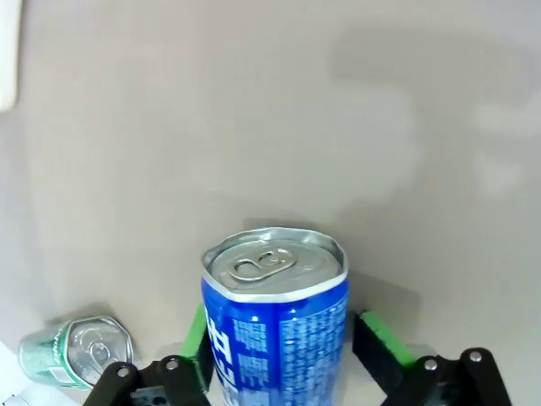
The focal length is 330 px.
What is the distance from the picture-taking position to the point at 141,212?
165 millimetres

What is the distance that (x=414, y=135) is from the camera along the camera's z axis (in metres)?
0.112

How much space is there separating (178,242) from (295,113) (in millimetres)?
86

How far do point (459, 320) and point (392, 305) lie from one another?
0.033 metres

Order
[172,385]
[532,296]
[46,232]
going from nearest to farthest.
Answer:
[172,385]
[532,296]
[46,232]

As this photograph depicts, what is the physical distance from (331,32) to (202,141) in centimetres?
6.9

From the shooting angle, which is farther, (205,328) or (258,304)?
(205,328)

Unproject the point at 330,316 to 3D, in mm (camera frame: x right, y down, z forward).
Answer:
(19, 35, 99)

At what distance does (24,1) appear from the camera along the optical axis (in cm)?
14.6

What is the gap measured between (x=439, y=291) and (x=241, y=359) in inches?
3.40

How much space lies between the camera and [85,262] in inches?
7.74

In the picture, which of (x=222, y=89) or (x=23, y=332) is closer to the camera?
(x=222, y=89)

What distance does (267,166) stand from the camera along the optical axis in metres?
0.135

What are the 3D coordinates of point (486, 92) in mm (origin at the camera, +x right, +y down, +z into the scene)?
(76, -40, 98)

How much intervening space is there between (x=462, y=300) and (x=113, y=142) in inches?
7.11

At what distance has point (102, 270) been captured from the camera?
0.631ft

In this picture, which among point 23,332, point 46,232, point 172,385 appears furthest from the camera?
point 23,332

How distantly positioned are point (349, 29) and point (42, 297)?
0.295 m

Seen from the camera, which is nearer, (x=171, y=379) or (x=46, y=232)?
(x=171, y=379)

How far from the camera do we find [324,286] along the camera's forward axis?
0.312 ft

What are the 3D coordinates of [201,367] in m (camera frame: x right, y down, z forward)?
(-0.024, 0.057, 0.106)

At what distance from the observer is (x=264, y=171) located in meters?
0.136

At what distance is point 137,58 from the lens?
13.7cm
